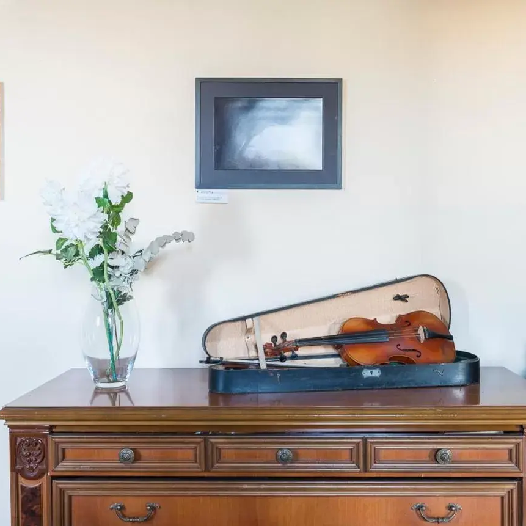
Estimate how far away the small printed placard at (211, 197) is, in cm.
217.2
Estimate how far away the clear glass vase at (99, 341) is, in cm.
180.3
